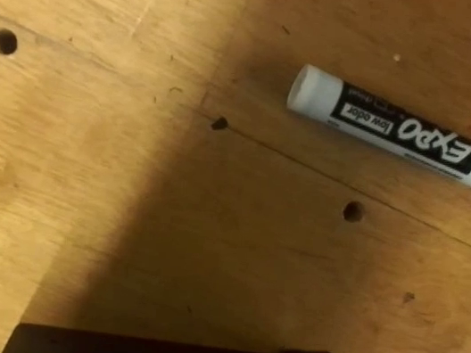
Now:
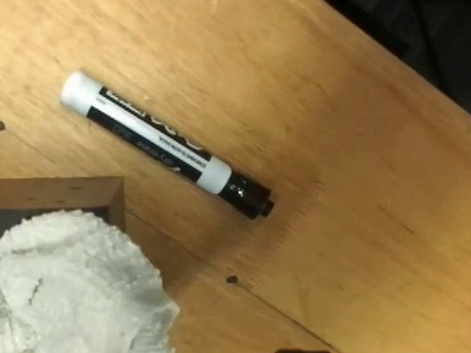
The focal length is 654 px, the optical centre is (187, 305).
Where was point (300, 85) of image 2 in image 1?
out of view
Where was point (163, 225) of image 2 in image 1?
[423, 213]
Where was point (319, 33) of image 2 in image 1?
out of view
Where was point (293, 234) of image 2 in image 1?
out of view
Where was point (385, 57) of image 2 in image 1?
out of view
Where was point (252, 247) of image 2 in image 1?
out of view
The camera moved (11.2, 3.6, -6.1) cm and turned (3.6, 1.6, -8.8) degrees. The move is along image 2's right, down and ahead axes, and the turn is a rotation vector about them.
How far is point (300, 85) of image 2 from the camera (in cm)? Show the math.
Same point in image 1: out of view, so can't triangulate
Depth ≈ 33.7 cm
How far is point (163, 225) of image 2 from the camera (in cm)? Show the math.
Same point in image 1: (423, 213)
Lens distortion: small
Corrected for the turn = (423, 213) rotated by (-3.6, -1.6, 8.8) degrees = (409, 290)
Shift in x = 409 − 163 = 246 px
Pixels from centre = 409 − 187 = 222 px
Depth = (focal length × move right − pixels from centre × move ahead) ÷ shift = (654 × 11.2 − 222 × (-6.1)) ÷ 246 = (7324.8 − (-1354.2)) ÷ 246 = 8679 ÷ 246 = 35.3 cm
